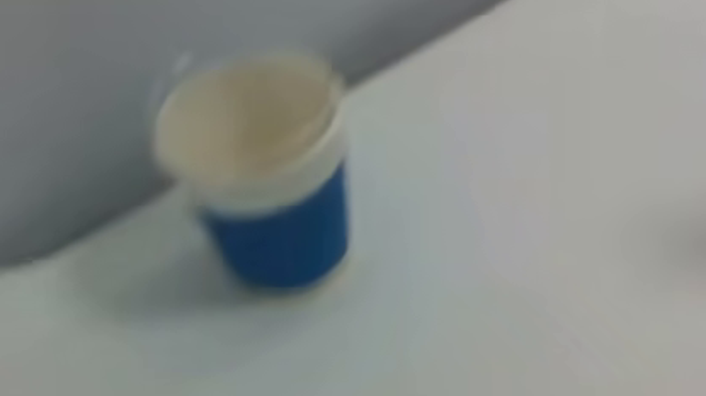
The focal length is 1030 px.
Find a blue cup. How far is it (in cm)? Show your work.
Position in the image: (247, 131)
Endpoints: (246, 59), (255, 285)
Size in pixels = √((255 - 246)² + (285 - 59)²) = 226 px
True size ≈ 9.7 cm
Distance from the camera = focal length · true size / size in pixels = 1030 · 9.7 / 226 = 44.2 cm
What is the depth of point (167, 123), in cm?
43.4
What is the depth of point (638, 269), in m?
0.420
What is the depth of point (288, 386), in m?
0.415
